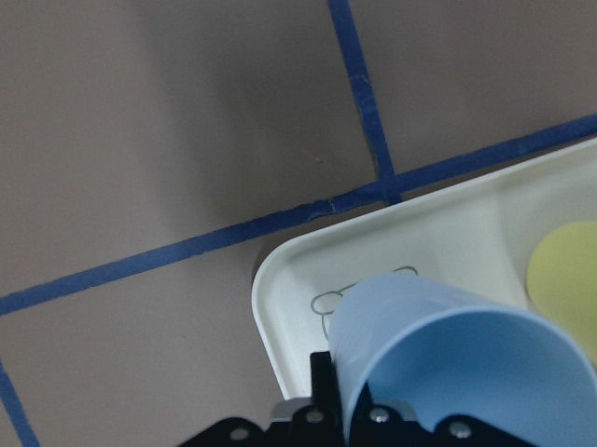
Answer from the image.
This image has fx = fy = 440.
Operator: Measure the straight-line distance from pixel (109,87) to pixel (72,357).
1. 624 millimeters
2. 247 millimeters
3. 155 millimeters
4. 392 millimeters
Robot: 3
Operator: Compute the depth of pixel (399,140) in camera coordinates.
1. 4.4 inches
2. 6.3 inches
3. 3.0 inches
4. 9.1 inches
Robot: 4
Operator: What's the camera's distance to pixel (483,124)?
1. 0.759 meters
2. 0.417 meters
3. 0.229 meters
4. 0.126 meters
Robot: 3
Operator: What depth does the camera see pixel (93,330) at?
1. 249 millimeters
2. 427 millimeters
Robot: 1
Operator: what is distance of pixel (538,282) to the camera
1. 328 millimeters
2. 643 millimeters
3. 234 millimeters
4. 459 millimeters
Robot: 3
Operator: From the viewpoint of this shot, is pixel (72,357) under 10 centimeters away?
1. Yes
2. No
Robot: 2
